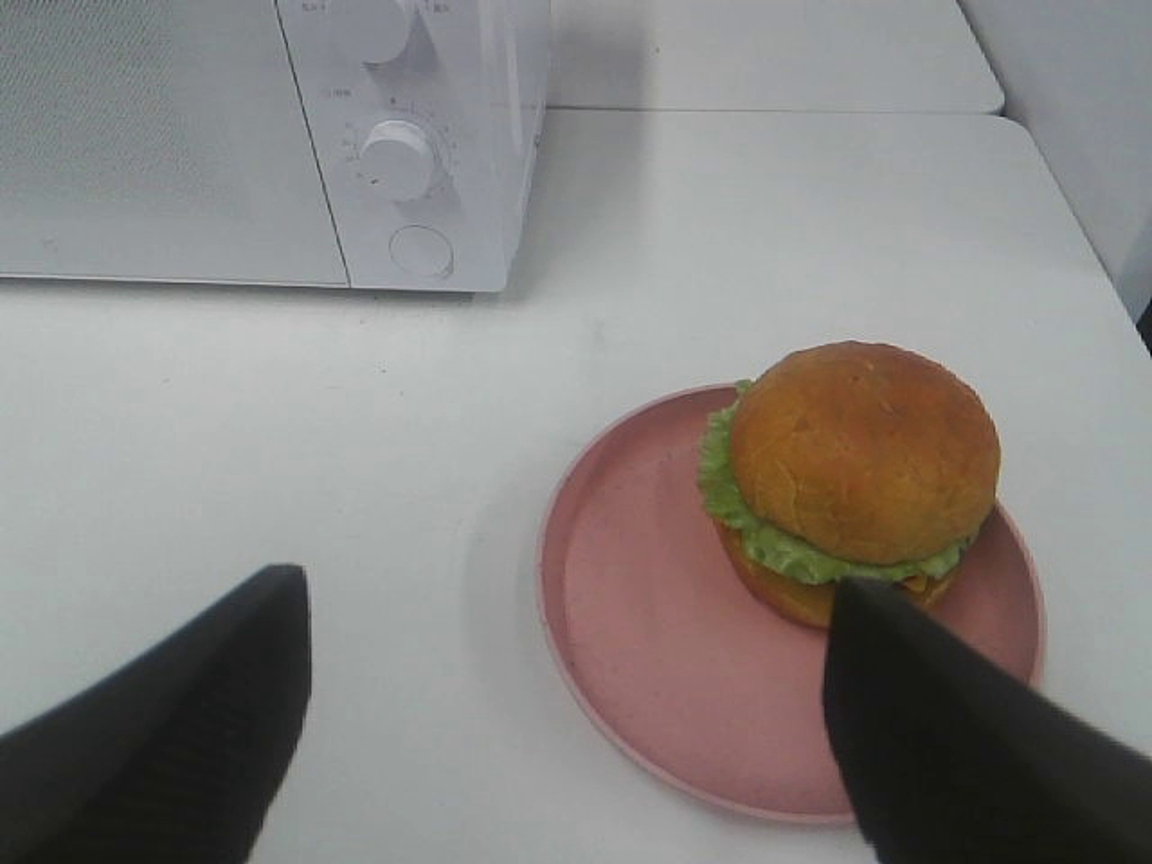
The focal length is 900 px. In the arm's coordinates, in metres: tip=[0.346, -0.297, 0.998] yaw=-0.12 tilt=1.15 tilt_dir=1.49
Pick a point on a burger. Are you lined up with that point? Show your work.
Burger: pixel (857, 479)
Spot straight below the gripper: below the picture
Gap right in the picture ≈ 0.085 m
Gap up in the picture ≈ 0.125 m
Picture right, in the arm's axes = (cos(yaw), sin(yaw)) = (cos(-0.12), sin(-0.12)) = (0.993, -0.120)
Picture up, in the arm's axes = (-sin(yaw), cos(yaw)) = (0.120, 0.993)
Move = gap right * picture right + gap up * picture up = 0.085 * (0.993, -0.120) + 0.125 * (0.120, 0.993) = (0.099, 0.114) m
New position = tip + move = (0.346, -0.297) + (0.099, 0.114) = (0.445, -0.183) m
Length of the move = sqrt(0.099^2 + 0.114^2) = 0.151 m
Lined up (within 0.02 m)? 0.151 >= 0.02, so no
